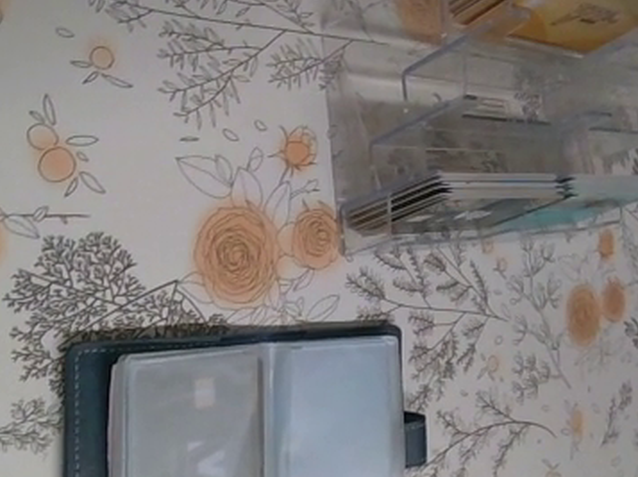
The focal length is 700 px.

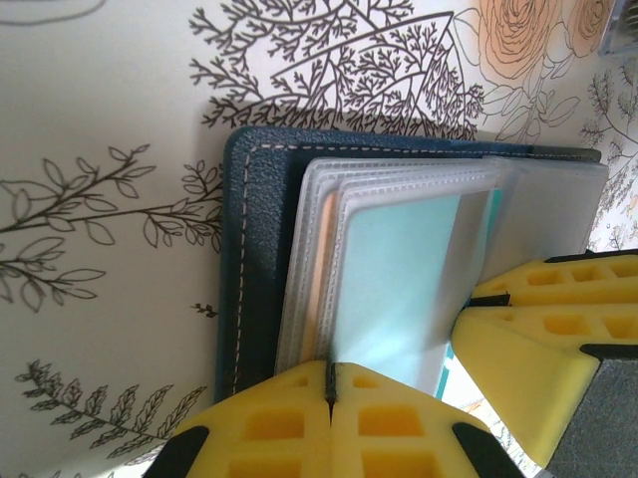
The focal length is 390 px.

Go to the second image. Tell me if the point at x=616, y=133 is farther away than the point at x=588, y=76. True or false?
True
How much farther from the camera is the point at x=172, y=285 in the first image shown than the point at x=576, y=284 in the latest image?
5.6 inches
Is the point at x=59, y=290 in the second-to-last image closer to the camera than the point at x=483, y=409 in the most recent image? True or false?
False
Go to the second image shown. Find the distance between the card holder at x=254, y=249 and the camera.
3.0 inches
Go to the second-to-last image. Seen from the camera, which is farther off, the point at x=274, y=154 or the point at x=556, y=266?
The point at x=556, y=266
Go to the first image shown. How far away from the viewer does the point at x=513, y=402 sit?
15.3 inches
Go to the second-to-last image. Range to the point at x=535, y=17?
10.4 inches
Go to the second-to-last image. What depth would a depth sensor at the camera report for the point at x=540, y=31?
11.0 inches
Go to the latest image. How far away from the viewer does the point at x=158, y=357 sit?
3.0 inches
